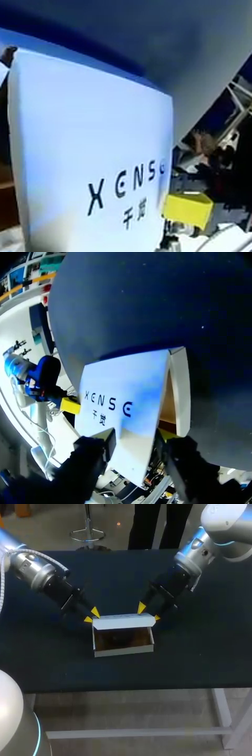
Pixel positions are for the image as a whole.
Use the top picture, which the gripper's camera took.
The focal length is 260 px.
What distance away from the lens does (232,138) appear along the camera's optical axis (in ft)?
13.93

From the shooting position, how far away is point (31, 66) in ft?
0.27

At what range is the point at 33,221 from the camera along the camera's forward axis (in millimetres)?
85

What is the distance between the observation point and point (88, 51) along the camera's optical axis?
177 millimetres

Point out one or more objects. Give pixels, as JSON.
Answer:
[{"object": "lid", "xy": [82, 175]}]

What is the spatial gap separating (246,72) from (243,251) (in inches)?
120.39

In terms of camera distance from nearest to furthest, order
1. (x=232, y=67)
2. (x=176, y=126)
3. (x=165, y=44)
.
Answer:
(x=165, y=44)
(x=176, y=126)
(x=232, y=67)

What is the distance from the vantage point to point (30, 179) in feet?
0.27

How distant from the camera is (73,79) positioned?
0.10 m

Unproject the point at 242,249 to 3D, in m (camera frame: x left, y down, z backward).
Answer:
(-2.324, 2.093, -4.153)

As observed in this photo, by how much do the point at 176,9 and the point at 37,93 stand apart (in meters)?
0.19

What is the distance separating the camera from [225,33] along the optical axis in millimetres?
375

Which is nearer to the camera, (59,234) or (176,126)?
(59,234)

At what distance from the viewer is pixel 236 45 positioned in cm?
48.8

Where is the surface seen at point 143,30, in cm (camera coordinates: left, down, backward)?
(-1.8, -7.9, -20.9)

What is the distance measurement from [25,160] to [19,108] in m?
0.02

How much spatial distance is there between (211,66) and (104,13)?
32.7cm

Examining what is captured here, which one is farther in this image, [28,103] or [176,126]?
[176,126]
